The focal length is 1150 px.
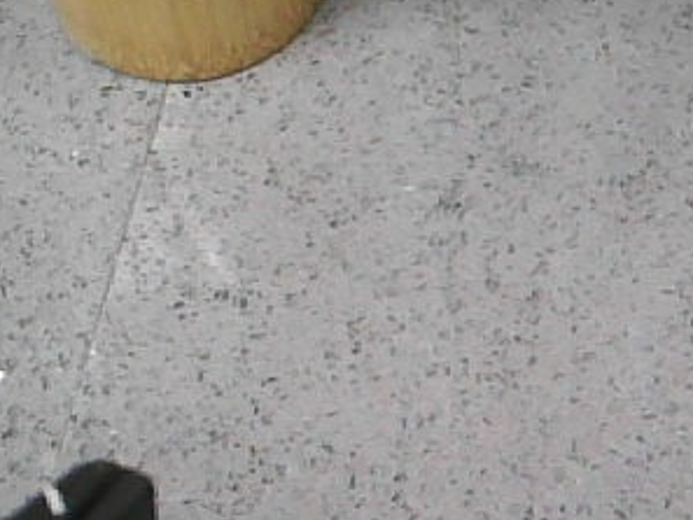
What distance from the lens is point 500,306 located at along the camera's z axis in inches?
11.47

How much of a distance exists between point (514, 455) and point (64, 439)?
107 millimetres

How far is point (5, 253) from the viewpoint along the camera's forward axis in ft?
1.026

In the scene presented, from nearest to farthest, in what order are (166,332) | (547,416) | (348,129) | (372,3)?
(547,416) → (166,332) → (348,129) → (372,3)

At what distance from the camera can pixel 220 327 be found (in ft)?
0.972

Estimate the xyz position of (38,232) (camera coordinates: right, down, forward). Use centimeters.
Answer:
(-8.0, -0.8, 31.5)

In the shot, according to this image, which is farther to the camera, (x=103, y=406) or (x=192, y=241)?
(x=192, y=241)

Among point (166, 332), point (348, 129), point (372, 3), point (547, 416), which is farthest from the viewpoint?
point (372, 3)

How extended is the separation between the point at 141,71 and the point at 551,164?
0.119 m

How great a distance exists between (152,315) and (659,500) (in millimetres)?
133

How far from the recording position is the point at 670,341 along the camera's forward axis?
282 millimetres

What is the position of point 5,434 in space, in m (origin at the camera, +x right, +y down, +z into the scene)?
(-0.080, 0.041, 0.288)

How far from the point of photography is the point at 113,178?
321 mm

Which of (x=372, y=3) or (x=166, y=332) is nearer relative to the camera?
(x=166, y=332)

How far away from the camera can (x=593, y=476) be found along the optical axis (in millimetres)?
267

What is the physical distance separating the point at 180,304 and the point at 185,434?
3.5 centimetres

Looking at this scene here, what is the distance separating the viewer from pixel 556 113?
31.9cm

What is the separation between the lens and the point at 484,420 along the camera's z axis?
0.277 meters

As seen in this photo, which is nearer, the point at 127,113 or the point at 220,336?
the point at 220,336

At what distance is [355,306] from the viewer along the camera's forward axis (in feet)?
0.969

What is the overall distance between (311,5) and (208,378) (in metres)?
0.117

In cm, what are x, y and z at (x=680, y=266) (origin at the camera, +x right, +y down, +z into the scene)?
(8.7, 0.2, 29.1)

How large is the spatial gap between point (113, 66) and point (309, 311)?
0.318ft
